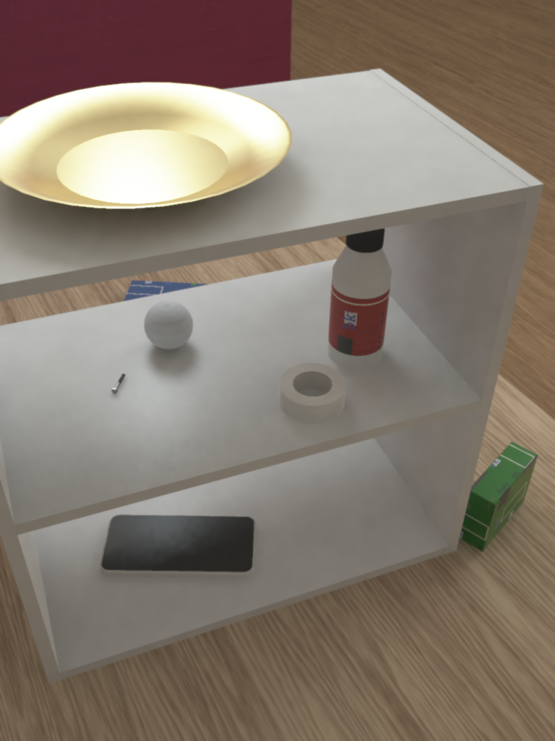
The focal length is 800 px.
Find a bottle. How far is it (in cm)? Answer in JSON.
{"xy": [359, 302], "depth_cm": 64.4}
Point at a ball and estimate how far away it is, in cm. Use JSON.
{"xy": [168, 324], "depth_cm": 67.9}
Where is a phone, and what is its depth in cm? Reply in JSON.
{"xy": [179, 546], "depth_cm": 76.6}
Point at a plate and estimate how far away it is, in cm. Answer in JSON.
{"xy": [140, 145], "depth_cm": 57.4}
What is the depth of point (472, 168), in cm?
55.9
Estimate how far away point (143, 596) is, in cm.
73.2
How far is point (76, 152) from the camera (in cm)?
56.5
